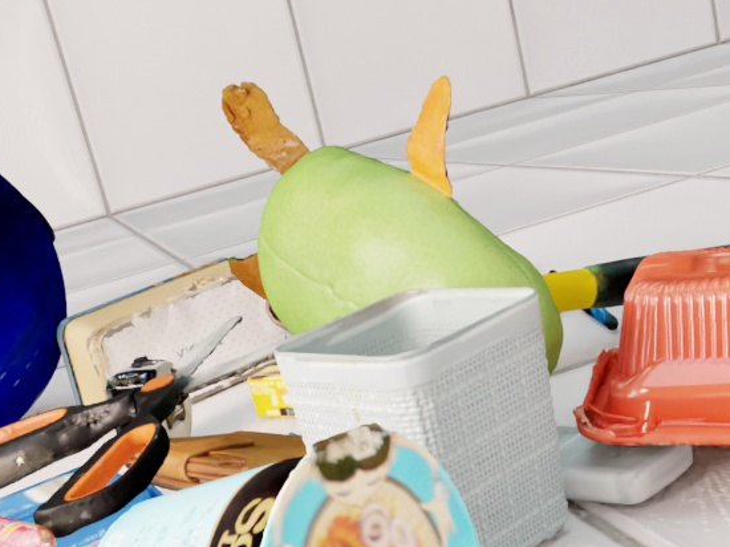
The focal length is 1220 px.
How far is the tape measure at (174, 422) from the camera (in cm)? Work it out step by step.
Edge pixels: (106, 377), (191, 431)
Actual span parallel to the image plane ≈ 6.6 cm
Span in pixels = √((191 - 106)² + (431 - 377)²) = 101 px
Distance from the camera = focal length · actual span / span in pixels = 1220 · 6.6 / 101 = 79.7 cm
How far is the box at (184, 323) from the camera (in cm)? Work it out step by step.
Edge pixels: (71, 378), (267, 302)
Actual span parallel to the image plane ≈ 16.1 cm
Span in pixels = √((267 - 71)² + (378 - 302)²) = 210 px
Distance from the camera = focal length · actual span / span in pixels = 1220 · 16.1 / 210 = 93.5 cm
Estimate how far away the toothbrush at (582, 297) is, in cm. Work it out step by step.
Edge pixels: (544, 278), (627, 278)
Actual span parallel to the image plane ≈ 6.2 cm
Span in pixels = 627 - 544 = 83 px
Distance from the camera = focal length · actual span / span in pixels = 1220 · 6.2 / 83 = 91.1 cm
